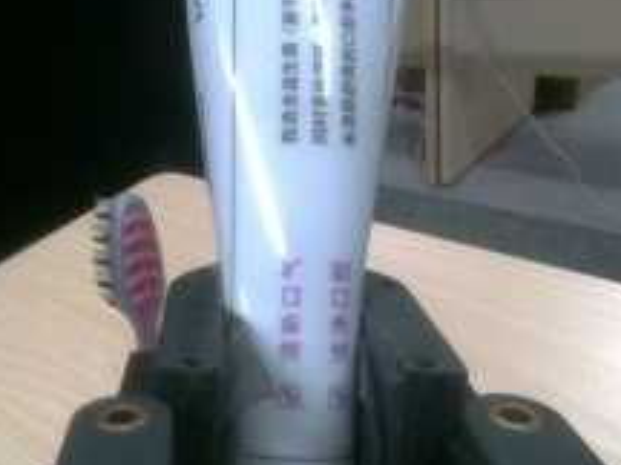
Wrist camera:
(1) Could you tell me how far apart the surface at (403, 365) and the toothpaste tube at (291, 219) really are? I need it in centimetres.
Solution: That's roughly 2.3 centimetres.
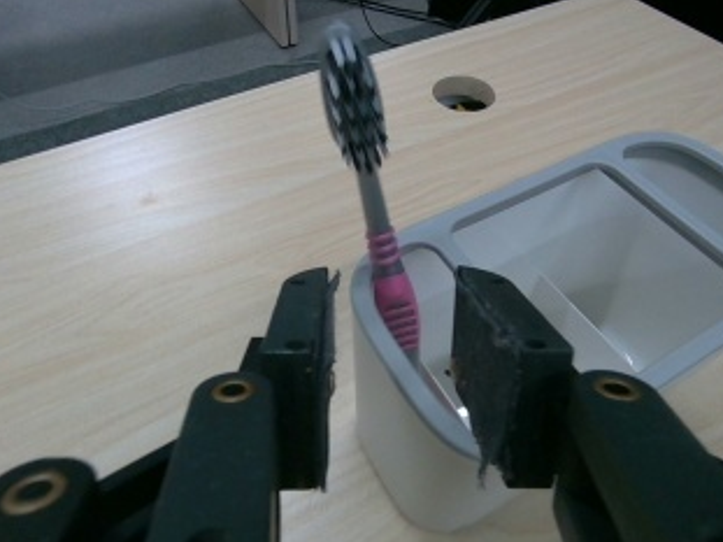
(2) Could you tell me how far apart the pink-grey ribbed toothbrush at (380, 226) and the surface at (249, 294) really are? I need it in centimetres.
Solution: That's roughly 16.4 centimetres.
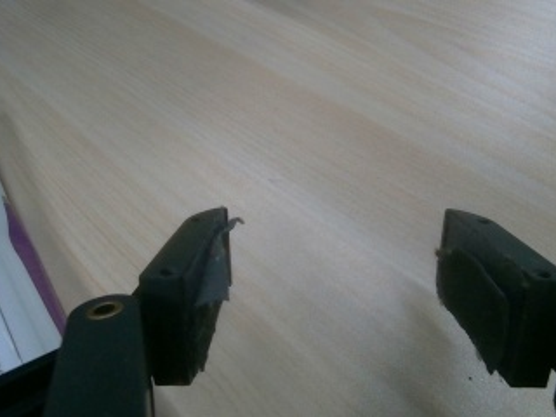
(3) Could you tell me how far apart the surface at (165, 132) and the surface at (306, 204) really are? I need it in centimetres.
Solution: That's roughly 7.7 centimetres.
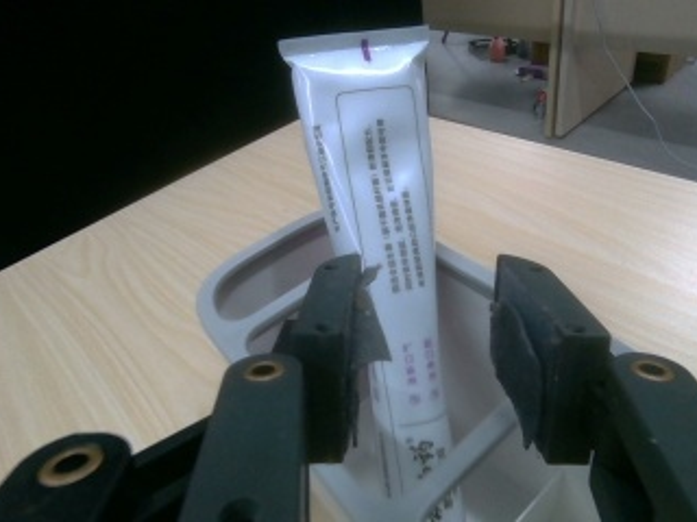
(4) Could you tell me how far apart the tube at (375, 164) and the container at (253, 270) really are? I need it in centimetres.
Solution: That's roughly 7.8 centimetres.
